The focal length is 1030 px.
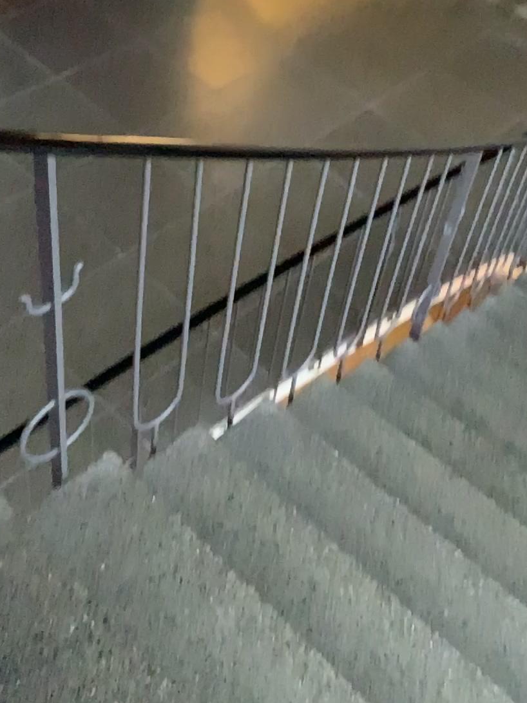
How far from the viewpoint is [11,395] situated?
178 inches

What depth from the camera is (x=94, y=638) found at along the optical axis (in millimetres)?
1903

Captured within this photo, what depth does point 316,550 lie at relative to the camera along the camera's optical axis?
96.3 inches

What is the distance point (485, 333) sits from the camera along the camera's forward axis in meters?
4.10

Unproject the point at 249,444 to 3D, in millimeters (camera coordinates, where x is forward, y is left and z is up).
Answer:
(2720, 39, -241)

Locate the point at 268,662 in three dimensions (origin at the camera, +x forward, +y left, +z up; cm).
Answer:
(206, -1, -60)

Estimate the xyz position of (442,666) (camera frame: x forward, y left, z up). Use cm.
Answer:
(227, -38, -67)

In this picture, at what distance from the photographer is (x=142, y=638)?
1961 mm

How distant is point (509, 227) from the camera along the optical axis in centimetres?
414

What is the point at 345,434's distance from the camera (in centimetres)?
296

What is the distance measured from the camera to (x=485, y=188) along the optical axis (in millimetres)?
3764

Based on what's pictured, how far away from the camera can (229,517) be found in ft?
7.86

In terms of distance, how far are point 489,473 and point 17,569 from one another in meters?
1.65
